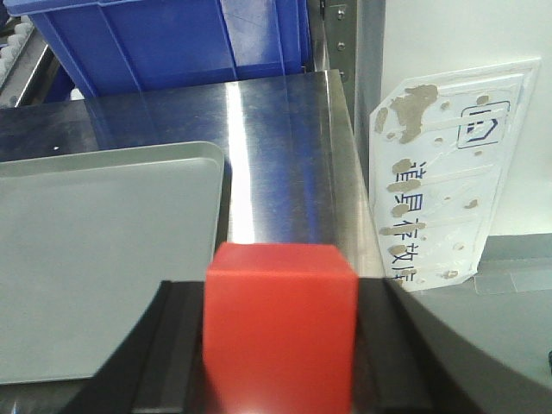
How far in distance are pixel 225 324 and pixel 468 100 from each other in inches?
32.46

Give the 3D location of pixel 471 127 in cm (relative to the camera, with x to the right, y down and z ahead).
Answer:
(37.8, -12.9, 83.9)

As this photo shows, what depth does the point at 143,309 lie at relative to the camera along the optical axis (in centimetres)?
32.9

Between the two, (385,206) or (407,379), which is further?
(385,206)

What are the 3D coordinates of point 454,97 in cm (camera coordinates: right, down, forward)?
(32.8, -17.9, 79.6)

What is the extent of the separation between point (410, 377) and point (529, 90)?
0.87 m

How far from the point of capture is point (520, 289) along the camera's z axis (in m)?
1.15

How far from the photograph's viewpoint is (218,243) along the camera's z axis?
1.197ft

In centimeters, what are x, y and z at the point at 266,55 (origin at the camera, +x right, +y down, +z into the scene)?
(-1.4, -17.9, 55.4)

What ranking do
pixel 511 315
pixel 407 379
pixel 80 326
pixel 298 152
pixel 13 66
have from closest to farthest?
pixel 407 379, pixel 80 326, pixel 298 152, pixel 13 66, pixel 511 315

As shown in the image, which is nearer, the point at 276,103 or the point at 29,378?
the point at 29,378

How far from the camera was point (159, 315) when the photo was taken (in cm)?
9.9

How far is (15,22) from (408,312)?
0.94 meters

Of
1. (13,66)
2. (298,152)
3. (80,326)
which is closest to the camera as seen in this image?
(80,326)

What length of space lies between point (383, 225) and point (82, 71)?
2.291 feet

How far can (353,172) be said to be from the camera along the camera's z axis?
408 mm

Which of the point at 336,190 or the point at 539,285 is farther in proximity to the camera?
the point at 539,285

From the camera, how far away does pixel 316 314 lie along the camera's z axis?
0.10 m

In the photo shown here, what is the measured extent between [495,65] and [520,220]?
0.44 m

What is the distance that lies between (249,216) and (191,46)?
27.5 cm

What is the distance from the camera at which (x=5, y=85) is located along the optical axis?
0.67m

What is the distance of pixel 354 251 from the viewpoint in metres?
0.34

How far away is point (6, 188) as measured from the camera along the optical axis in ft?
1.48
